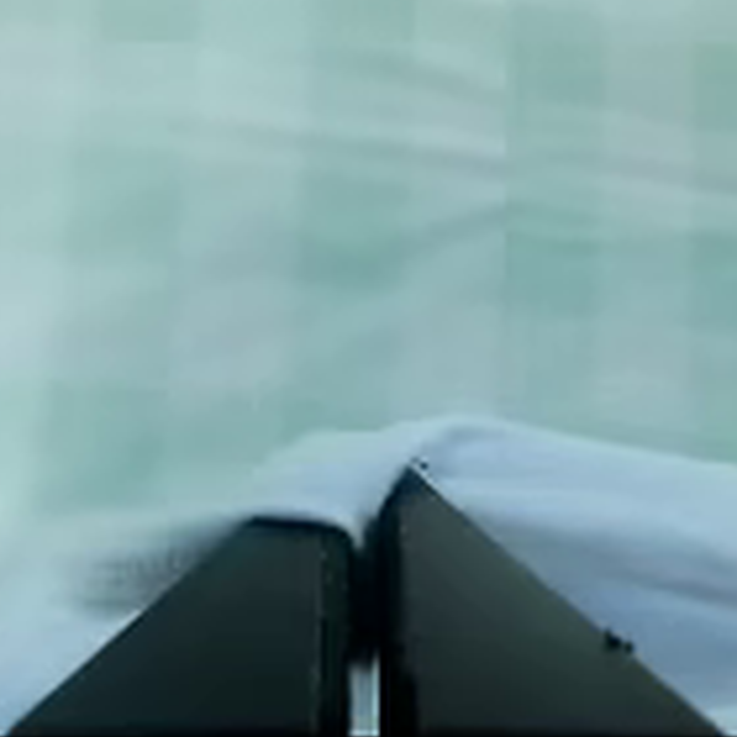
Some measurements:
So how far away from us is pixel (371, 292) in this picture? Use mm. Return JSON.
Answer: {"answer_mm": 449}
the depth at pixel (213, 197)? Use mm. Return JSON.
Answer: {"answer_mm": 437}
Does pixel (7, 2) fall at a range of less than 220 millimeters from the camera? Return JSON.
Answer: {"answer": false}
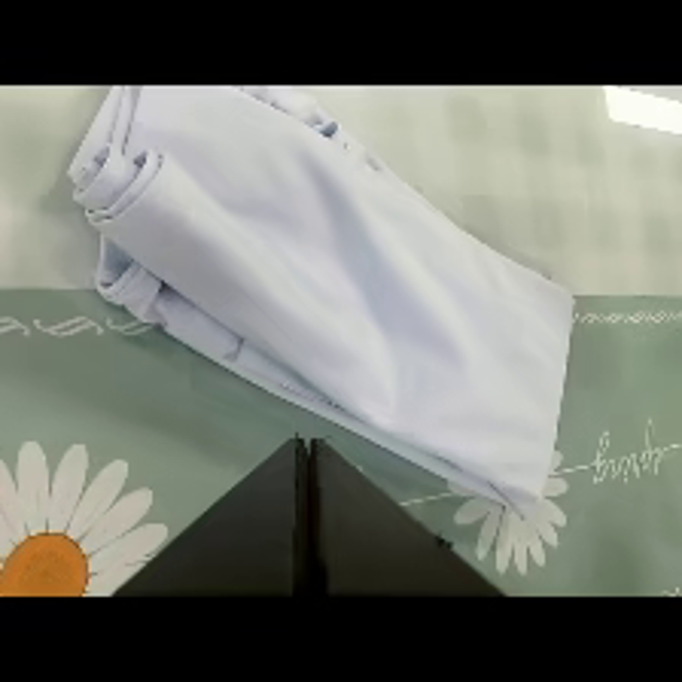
So how far away from us is pixel (543, 522) in this picture? Use mm. Return JSON.
Answer: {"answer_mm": 511}
the depth at pixel (400, 354)? Use mm. Return JSON.
Answer: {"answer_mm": 434}
Does pixel (357, 296) fall at a range of less than 200 millimeters from the camera? Return JSON.
Answer: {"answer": false}
